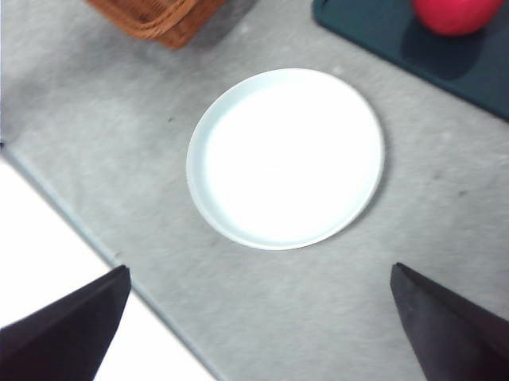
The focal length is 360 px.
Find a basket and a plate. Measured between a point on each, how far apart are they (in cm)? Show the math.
Basket: at (163, 17), depth ≈ 37.3 cm
Plate: at (285, 158), depth ≈ 35.3 cm
Offset in the image plane ≈ 19.4 cm
Depth offset = 37.3 - 35.3 = 2.0 cm
Total distance = sqrt(offset in the image plane^2 + depth offset^2) = sqrt(19.4^2 + 2.0^2) = 19.5 cm
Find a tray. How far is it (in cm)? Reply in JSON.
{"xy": [413, 48], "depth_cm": 35.6}
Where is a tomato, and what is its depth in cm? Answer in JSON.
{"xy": [456, 15], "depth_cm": 31.5}
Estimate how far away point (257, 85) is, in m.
0.38
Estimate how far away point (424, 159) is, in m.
0.32
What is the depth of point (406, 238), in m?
0.31
